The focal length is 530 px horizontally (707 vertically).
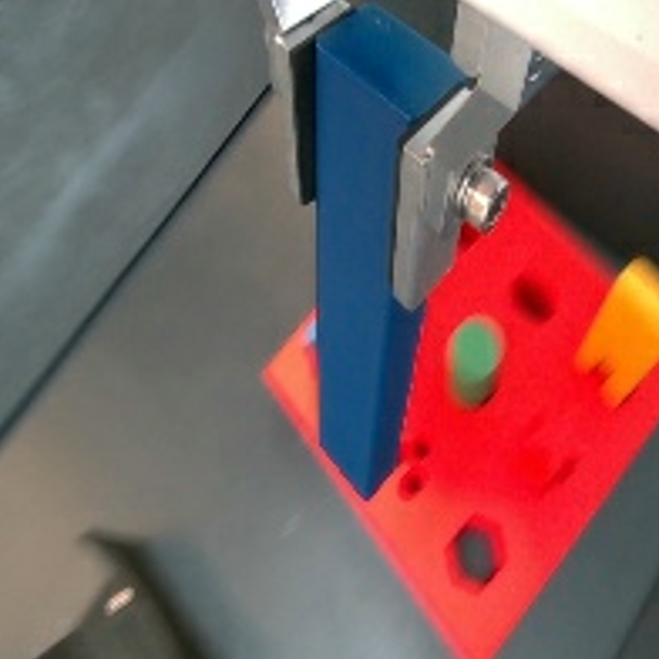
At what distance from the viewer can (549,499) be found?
36.5 cm

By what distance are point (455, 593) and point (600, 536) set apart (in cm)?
12.7

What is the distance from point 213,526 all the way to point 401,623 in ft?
0.56

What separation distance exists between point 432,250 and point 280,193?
0.43 metres

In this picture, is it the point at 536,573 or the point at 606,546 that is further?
the point at 606,546

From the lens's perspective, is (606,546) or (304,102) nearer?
(304,102)

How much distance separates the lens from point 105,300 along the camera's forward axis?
1.784 ft

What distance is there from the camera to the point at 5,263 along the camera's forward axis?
504mm

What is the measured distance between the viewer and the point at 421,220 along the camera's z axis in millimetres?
116

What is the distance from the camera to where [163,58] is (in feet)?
1.75

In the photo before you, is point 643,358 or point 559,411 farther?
point 559,411

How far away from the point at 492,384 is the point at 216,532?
0.25m

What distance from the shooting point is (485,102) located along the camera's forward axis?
4.11 inches

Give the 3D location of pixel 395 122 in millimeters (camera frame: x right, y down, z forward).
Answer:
(15, -35, 116)

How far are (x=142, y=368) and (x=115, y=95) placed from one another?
8.06 inches

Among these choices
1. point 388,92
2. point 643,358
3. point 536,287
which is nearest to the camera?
point 388,92

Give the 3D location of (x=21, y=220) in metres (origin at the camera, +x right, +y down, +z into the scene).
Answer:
(-0.294, -0.079, 0.505)

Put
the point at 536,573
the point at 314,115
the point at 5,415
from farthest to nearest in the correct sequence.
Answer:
the point at 5,415, the point at 536,573, the point at 314,115

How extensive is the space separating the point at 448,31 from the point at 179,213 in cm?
30.0

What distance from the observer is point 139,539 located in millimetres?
469

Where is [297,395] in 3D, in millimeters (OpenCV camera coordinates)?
(-25, 39, 424)

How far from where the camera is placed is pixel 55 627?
18.22 inches

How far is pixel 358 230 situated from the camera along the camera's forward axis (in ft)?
0.47
